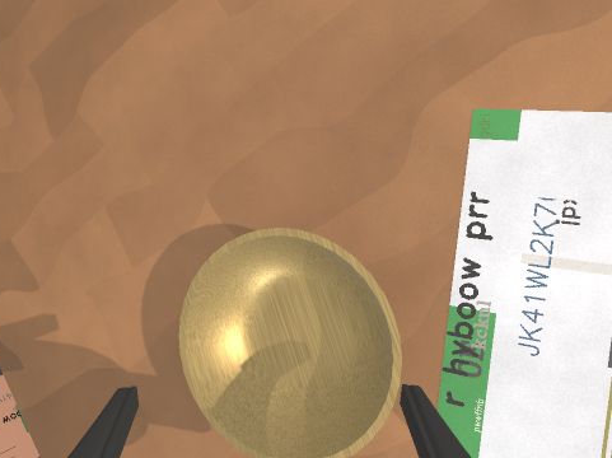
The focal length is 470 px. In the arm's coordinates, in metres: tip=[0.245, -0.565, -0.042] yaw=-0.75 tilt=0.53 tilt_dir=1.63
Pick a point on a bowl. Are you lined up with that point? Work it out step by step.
Bowl: pixel (290, 346)
Going straight down, the gripper lands at: (320, 349)
Offset right in the picture ≈ -0.013 m
Offset up in the picture ≈ 0.000 m
Picture right, in the arm's axes = (cos(yaw), sin(yaw)) = (cos(-0.75), sin(-0.75)) = (0.732, -0.682)
Picture up, in the arm's axes = (-sin(yaw), cos(yaw)) = (0.682, 0.732)
Move = offset right × picture right + offset up × picture up = -0.013 × (0.732, -0.682) + 0.000 × (0.682, 0.732) = (-0.010, 0.009) m
Goal = tip + move = (0.245, -0.565) + (-0.010, 0.009) = (0.235, -0.556) m
Distance to move = √((-0.010)² + 0.009²) = 0.013 m
Lined up (within 0.02 m)? 0.013 < 0.02, so yes
